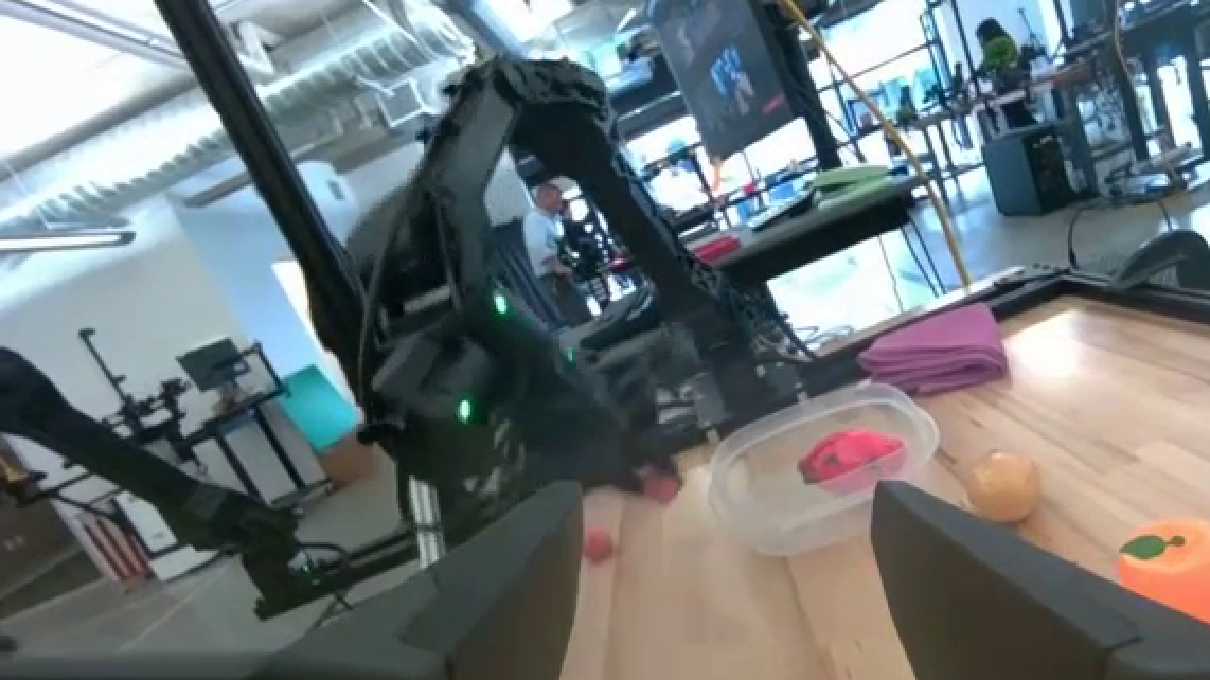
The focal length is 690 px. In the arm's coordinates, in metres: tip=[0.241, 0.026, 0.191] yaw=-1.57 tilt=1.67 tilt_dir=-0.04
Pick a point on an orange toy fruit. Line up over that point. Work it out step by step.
Orange toy fruit: at (1189, 564)
Spot straight below the gripper: below the image
Offset right in the image ≈ 0.147 m
Offset up in the image ≈ 0.153 m
Image right, in the arm's axes = (cos(yaw), sin(yaw)) = (cos(-1.57), sin(-1.57)) = (0.001, -1.000)
Image up, in the arm's axes = (-sin(yaw), cos(yaw)) = (1.000, 0.001)
Move = offset right × image right + offset up × image up = 0.147 × (0.001, -1.000) + 0.153 × (1.000, 0.001) = (0.153, -0.147) m
New position = tip + move = (0.241, 0.026) + (0.153, -0.147) = (0.394, -0.121) m
Distance to move = √(0.153² + (-0.147)²) = 0.212 m
Lined up to begin with (within 0.02 m)? 0.212 ≥ 0.02, so no
